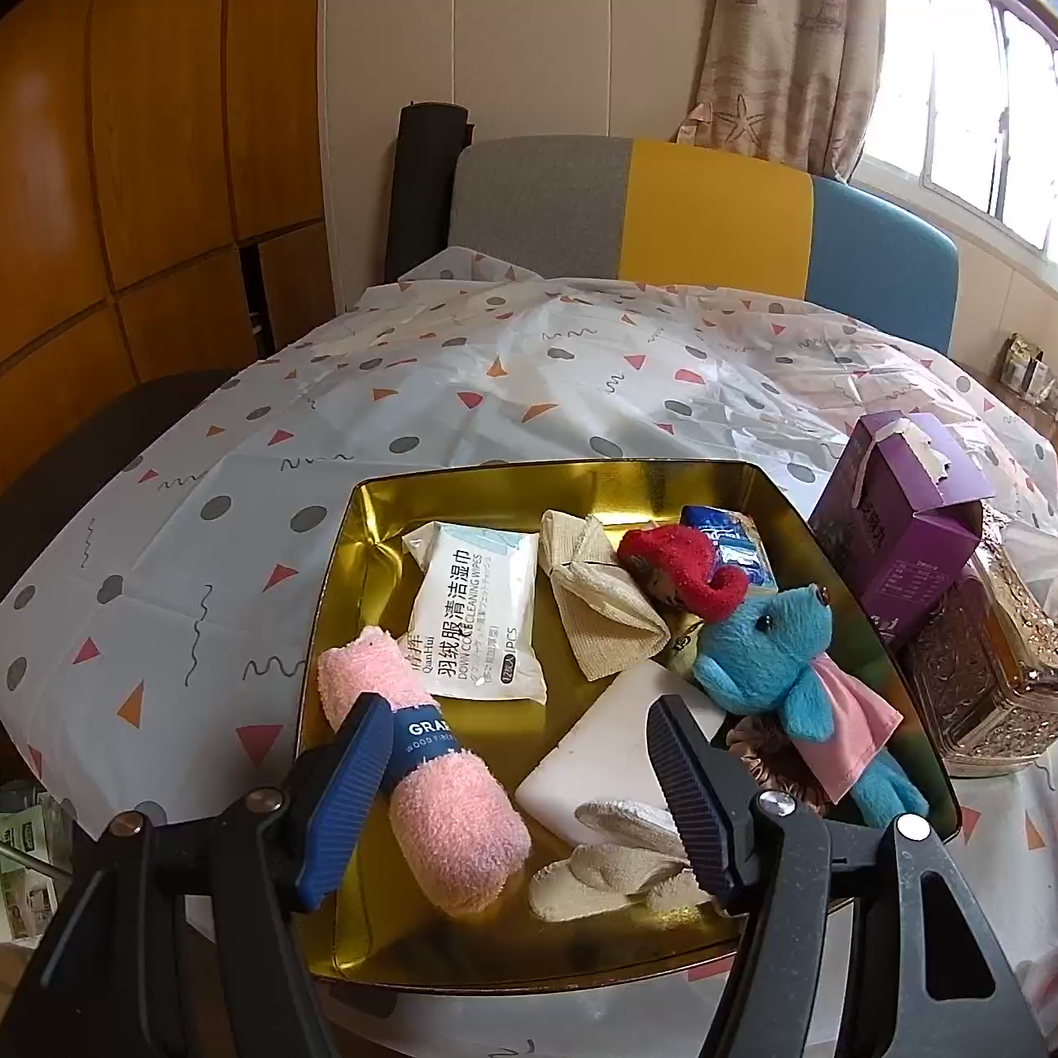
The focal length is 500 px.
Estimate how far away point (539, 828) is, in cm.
20.1
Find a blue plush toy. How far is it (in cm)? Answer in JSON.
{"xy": [781, 660], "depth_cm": 19.8}
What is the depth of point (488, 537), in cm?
27.3
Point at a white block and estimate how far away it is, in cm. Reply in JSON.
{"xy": [603, 757], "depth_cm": 20.7}
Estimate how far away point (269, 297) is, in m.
1.024
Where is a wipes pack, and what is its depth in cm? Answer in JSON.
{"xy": [477, 622], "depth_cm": 24.3}
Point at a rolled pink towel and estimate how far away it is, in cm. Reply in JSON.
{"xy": [433, 805], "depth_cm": 16.4}
